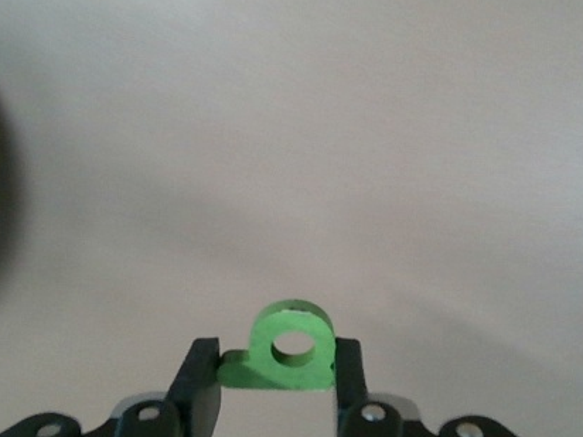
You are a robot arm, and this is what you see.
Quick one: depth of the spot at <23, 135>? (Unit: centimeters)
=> Estimated at 27.9 centimeters.
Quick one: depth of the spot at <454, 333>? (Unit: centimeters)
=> Estimated at 26.6 centimeters.
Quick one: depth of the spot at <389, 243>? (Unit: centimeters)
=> Estimated at 26.3 centimeters.
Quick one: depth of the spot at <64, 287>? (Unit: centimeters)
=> Estimated at 29.1 centimeters.
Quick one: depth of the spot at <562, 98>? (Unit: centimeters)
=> Estimated at 24.0 centimeters.
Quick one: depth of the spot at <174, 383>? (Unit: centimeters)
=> Estimated at 13.8 centimeters.
